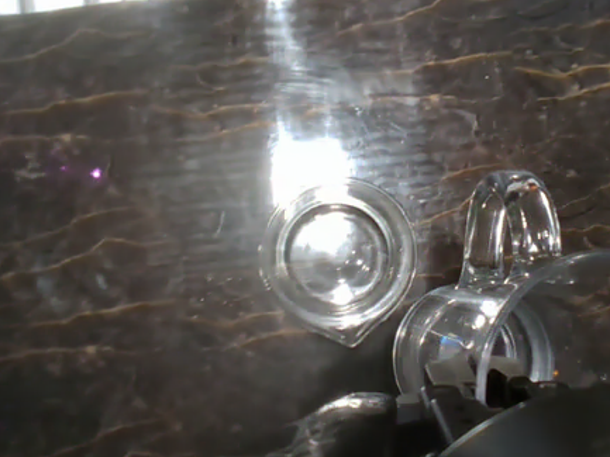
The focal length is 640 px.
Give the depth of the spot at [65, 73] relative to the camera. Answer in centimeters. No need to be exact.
Roughly 46 centimeters from the viewpoint.
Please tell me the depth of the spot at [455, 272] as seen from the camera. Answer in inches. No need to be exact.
Depth: 17 inches.
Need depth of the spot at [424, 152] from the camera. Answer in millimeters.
The camera is 448 millimeters from the spot at [424, 152].
